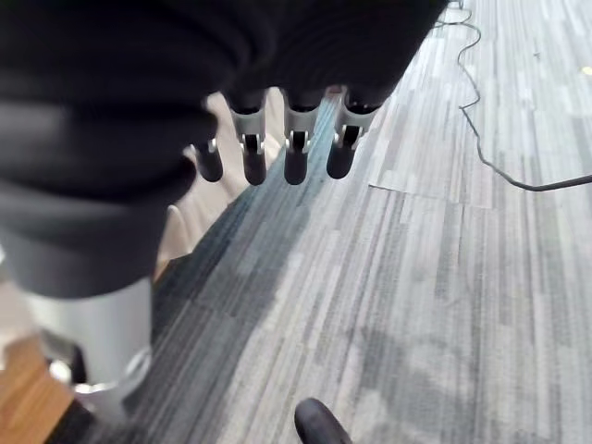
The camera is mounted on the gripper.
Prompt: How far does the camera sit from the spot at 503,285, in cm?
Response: 60.5cm.

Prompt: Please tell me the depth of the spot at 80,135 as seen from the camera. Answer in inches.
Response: 1.7in.

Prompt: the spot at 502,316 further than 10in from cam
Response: Yes.

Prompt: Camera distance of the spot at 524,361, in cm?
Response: 52.4cm.

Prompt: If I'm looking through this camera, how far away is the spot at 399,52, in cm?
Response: 8.0cm.

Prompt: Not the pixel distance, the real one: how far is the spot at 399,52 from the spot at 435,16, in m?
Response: 0.011m.

